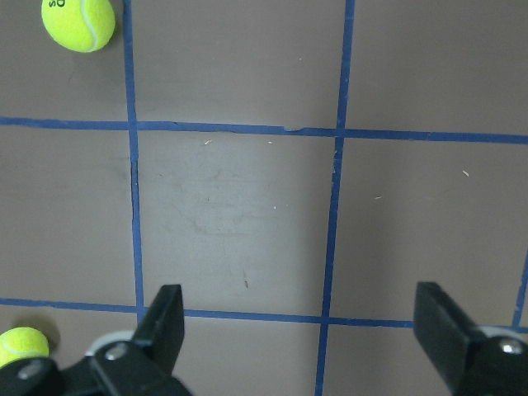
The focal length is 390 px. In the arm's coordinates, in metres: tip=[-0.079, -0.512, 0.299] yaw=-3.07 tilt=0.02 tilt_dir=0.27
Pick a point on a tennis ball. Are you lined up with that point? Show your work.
Tennis ball: at (81, 25)
Spot straight below the gripper: (292, 176)
Error right in the picture ≈ -0.199 m
Error up in the picture ≈ 0.158 m
Picture right, in the arm's axes = (cos(yaw), sin(yaw)) = (cos(-3.07), sin(-3.07)) = (-0.997, -0.072)
Picture up, in the arm's axes = (-sin(yaw), cos(yaw)) = (0.072, -0.997)
Move = error right × picture right + error up × picture up = -0.199 × (-0.997, -0.072) + 0.158 × (0.072, -0.997) = (0.210, -0.143) m
New position = tip + move = (-0.079, -0.512) + (0.210, -0.143) = (0.131, -0.655) m
Distance to move = √(0.210² + (-0.143)²) = 0.254 m
Lined up (within 0.02 m)? 0.254 ≥ 0.02, so no
